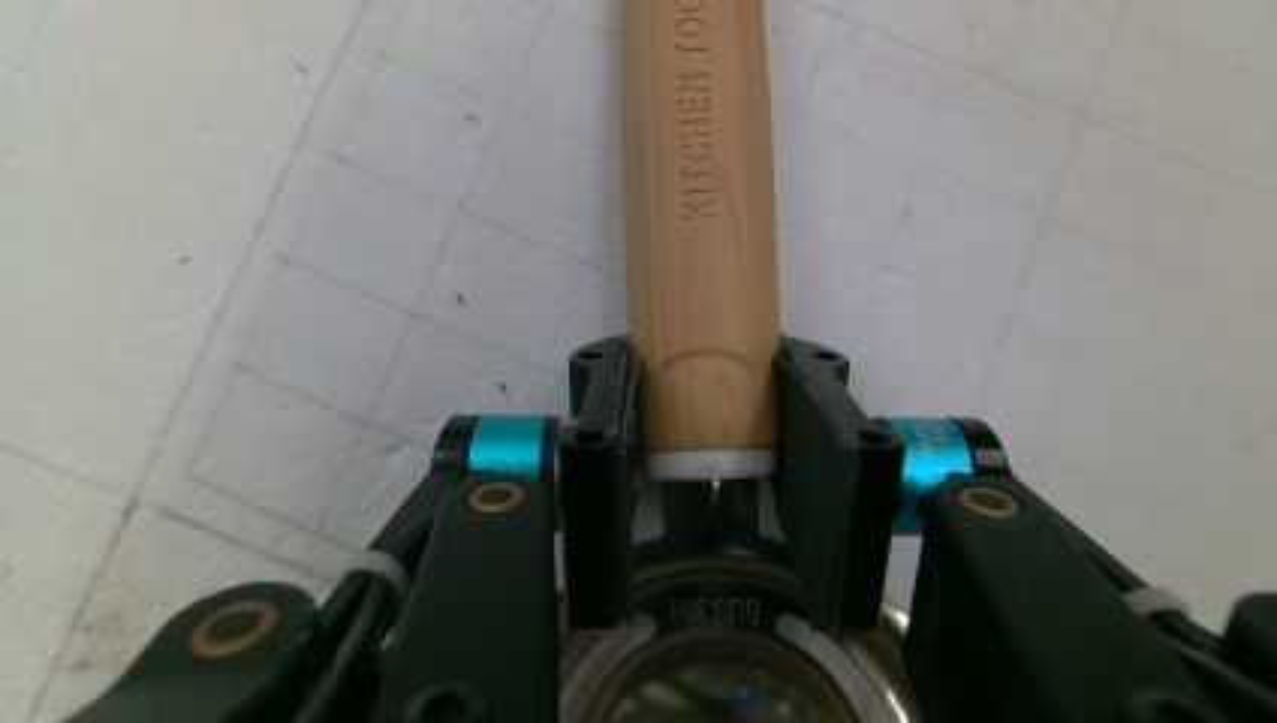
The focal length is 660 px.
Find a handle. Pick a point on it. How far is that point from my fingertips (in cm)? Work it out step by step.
Where the fingertips would meet: at (694, 404), depth ≈ 11.4 cm
Handle: at (694, 40), depth ≈ 8.9 cm
Forward = object depth - fingertip depth = 8.9 - 11.4 = -2.5 cm
Right of the fingertips ≈ -0.2 cm
Down from the fingertips ≈ -5.1 cm
Straight-line distance = √(forward² + right² + down²) = √((-2.5)² + (-0.2)² + (-5.1)²) = 5.7 cm
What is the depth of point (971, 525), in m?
0.065
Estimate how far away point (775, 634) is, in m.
0.085
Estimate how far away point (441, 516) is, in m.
0.067
